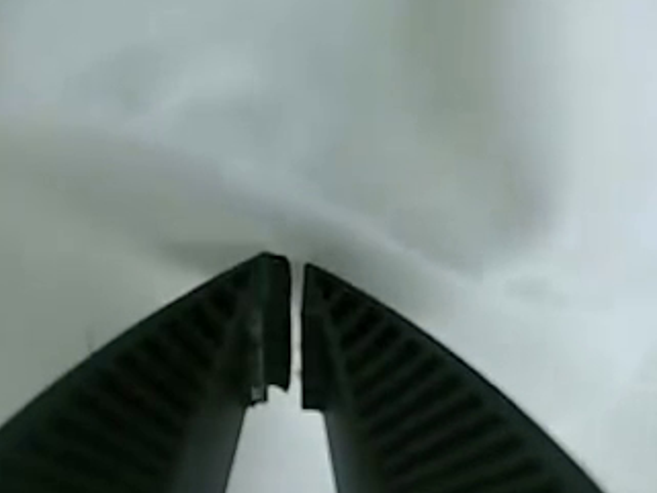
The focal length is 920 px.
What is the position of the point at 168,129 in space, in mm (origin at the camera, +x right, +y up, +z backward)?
(-22, 16, -127)

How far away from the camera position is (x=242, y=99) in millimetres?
124

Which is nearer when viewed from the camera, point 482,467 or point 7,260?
point 482,467

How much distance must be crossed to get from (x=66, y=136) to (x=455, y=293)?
0.198 feet

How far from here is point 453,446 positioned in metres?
0.097

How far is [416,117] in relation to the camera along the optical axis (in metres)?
0.124

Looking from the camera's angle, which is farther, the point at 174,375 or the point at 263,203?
the point at 263,203

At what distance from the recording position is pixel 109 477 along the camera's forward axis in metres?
0.092

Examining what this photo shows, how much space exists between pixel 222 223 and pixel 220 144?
12 millimetres

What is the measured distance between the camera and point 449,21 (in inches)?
4.65

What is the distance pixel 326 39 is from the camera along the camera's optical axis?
12.0 cm

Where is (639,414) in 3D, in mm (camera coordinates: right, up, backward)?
(48, -26, -147)

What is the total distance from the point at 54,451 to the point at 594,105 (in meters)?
0.079

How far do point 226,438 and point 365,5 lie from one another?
5.7 cm

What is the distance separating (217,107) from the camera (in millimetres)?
125

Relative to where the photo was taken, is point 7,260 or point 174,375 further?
point 7,260

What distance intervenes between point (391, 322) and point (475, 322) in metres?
0.025

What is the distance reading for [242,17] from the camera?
11.9 cm

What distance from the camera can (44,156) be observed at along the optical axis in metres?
0.130

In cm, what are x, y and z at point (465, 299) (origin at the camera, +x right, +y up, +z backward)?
(2.0, -0.8, -13.8)
